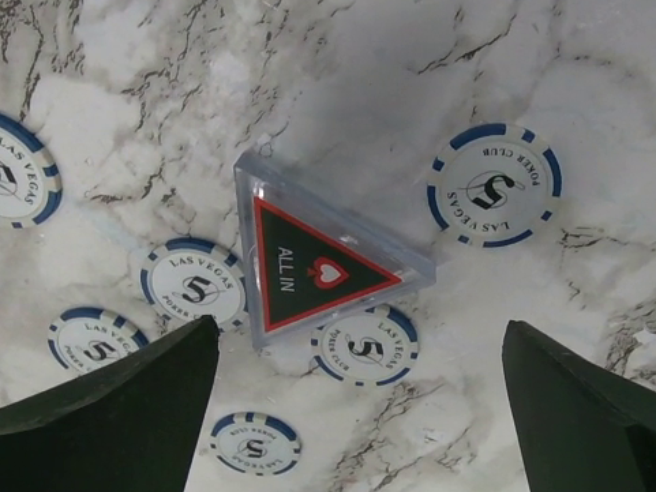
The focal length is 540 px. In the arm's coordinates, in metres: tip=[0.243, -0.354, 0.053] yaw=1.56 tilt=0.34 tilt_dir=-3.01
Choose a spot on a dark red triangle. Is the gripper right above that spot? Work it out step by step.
Dark red triangle: pixel (314, 274)
Spot straight below the gripper: (367, 278)
Offset right in the picture ≈ -0.017 m
Offset up in the picture ≈ 0.001 m
Picture right, in the arm's axes = (cos(yaw), sin(yaw)) = (cos(1.56), sin(1.56)) = (0.011, 1.000)
Picture up, in the arm's axes = (-sin(yaw), cos(yaw)) = (-1.000, 0.011)
Move = offset right * picture right + offset up * picture up = -0.017 * (0.011, 1.000) + 0.001 * (-1.000, 0.011) = (-0.001, -0.017) m
Target = tip + move = (0.243, -0.354) + (-0.001, -0.017) = (0.242, -0.371) m
Length of the move = sqrt((-0.001)^2 + (-0.017)^2) = 0.017 m
Lined up (within 0.02 m)? 0.017 < 0.02, so yes
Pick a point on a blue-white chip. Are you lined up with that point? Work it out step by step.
Blue-white chip: pixel (495, 175)
Spot straight below the gripper: (367, 278)
Offset right in the picture ≈ 0.039 m
Offset up in the picture ≈ 0.033 m
Picture right, in the arm's axes = (cos(yaw), sin(yaw)) = (cos(1.56), sin(1.56)) = (0.011, 1.000)
Picture up, in the arm's axes = (-sin(yaw), cos(yaw)) = (-1.000, 0.011)
Move = offset right * picture right + offset up * picture up = 0.039 * (0.011, 1.000) + 0.033 * (-1.000, 0.011) = (-0.033, 0.039) m
Target = tip + move = (0.243, -0.354) + (-0.033, 0.039) = (0.210, -0.315) m
Length of the move = sqrt((-0.033)^2 + 0.039^2) = 0.051 m
Lined up (within 0.02 m)? 0.051 >= 0.02, so no
